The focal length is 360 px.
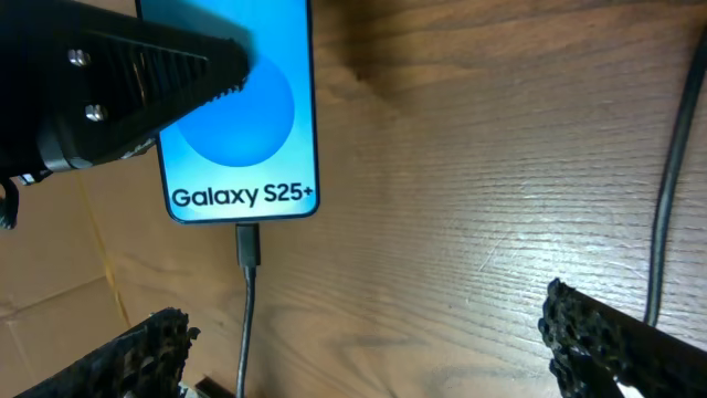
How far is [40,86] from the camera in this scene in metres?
0.13

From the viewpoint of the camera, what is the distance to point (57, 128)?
0.14 m

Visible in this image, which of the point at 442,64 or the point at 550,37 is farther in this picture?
the point at 442,64

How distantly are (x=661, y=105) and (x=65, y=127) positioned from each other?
0.24 m

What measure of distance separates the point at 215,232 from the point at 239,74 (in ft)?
0.99

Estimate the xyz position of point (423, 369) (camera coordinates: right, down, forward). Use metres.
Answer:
(0.056, 0.131, 0.271)

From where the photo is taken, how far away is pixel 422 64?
20.5 centimetres

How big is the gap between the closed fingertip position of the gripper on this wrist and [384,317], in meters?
0.20

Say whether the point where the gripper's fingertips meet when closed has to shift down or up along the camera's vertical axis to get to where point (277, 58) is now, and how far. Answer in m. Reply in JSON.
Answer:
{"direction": "up", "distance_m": 0.099}

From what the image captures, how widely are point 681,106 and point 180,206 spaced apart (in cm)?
22.0

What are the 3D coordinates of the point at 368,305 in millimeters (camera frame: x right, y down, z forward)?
(15, 88, 290)

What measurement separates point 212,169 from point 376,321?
18.5cm

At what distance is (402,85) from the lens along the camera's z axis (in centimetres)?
21.7

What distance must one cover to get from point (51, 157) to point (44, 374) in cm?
88.0

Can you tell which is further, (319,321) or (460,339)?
(319,321)

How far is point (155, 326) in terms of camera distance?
8.1 centimetres

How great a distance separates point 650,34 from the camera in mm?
141

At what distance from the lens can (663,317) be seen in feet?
0.54

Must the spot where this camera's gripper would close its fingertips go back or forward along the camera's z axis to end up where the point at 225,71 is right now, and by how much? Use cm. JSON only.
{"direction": "forward", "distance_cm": 6.3}

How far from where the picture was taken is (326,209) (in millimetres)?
290

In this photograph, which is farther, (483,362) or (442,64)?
(483,362)

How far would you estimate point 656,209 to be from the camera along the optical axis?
0.509 ft

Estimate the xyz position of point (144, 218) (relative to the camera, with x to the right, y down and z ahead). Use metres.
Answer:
(-0.327, 0.034, 0.567)

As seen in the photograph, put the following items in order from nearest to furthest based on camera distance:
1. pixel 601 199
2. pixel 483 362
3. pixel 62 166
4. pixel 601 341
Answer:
pixel 601 341 < pixel 62 166 < pixel 601 199 < pixel 483 362

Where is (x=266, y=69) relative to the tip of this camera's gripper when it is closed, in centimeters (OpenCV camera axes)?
(-3.8, -9.4, 7.0)

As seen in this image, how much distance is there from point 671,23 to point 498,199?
100mm

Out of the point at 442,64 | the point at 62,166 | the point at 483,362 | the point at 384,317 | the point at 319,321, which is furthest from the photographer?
the point at 319,321
